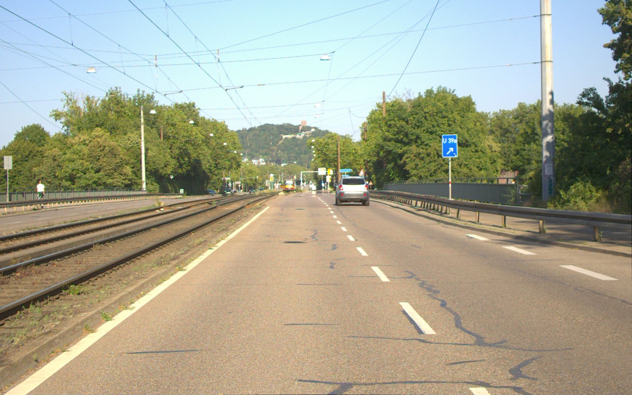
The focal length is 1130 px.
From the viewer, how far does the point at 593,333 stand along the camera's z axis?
11.4m

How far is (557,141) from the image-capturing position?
4444cm

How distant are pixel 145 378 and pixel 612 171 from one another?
33565mm

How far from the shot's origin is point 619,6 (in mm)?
41569

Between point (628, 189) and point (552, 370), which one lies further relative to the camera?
point (628, 189)

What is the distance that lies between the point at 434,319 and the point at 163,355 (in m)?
3.79

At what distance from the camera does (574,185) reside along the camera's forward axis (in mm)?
40519

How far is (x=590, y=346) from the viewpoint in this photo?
34.5 feet

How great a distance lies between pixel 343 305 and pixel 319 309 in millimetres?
495

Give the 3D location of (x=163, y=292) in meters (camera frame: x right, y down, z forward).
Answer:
(-2.06, 1.34, 15.42)

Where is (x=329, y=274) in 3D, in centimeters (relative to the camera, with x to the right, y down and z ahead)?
(25, 132, 1854)

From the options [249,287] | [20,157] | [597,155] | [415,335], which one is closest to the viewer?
[415,335]

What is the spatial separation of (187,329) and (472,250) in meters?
14.1

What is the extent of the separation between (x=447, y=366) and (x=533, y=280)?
833cm

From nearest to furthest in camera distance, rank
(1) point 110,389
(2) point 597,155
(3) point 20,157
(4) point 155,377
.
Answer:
(1) point 110,389, (4) point 155,377, (2) point 597,155, (3) point 20,157

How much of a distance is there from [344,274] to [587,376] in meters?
9.80

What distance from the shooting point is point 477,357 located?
982 centimetres

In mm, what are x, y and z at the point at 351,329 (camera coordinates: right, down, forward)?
(392, 1405, 11698)

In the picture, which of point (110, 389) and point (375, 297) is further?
point (375, 297)

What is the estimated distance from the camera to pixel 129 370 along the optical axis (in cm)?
905

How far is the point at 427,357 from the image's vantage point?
32.3 feet

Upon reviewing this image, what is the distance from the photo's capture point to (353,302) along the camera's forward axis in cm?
1427

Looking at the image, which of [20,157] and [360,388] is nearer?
[360,388]
